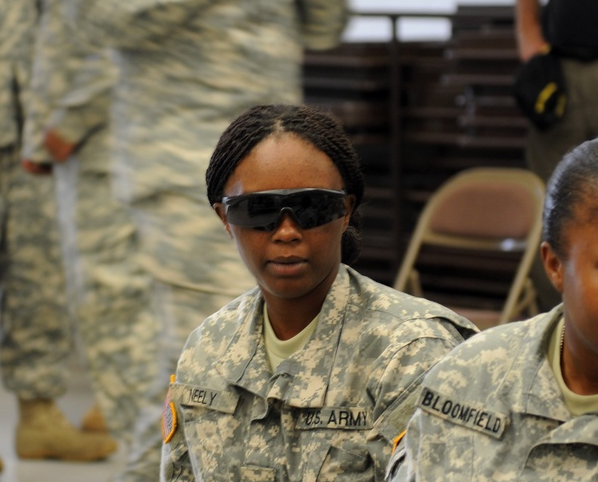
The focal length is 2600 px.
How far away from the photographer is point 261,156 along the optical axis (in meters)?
3.43

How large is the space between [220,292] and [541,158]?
256 cm

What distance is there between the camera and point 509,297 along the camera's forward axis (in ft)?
24.9

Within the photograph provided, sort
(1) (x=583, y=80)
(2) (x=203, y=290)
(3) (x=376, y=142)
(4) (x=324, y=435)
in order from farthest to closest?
(3) (x=376, y=142), (1) (x=583, y=80), (2) (x=203, y=290), (4) (x=324, y=435)

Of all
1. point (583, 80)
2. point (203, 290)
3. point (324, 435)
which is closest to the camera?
point (324, 435)

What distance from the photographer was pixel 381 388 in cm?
323

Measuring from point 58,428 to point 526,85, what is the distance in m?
1.84

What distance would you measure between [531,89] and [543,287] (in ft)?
3.29

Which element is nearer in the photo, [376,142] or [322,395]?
[322,395]

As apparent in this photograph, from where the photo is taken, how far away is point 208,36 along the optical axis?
482 cm

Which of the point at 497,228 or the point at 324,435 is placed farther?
the point at 497,228

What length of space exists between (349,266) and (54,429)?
4.07 m

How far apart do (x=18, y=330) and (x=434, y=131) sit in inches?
117

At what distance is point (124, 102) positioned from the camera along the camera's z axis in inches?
197

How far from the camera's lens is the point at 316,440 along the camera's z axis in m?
3.25

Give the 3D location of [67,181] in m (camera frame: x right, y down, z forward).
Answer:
(-0.59, -0.15, 6.67)

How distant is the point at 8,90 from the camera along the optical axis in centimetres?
746

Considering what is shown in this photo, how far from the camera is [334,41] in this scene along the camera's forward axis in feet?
17.0

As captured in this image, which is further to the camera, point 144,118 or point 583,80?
point 583,80

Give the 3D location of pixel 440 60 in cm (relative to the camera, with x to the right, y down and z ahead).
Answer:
(56, -71, 1024)

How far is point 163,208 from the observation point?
15.9ft

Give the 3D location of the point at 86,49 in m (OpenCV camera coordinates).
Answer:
(-0.54, -0.49, 6.61)

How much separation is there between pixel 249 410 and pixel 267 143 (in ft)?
1.19
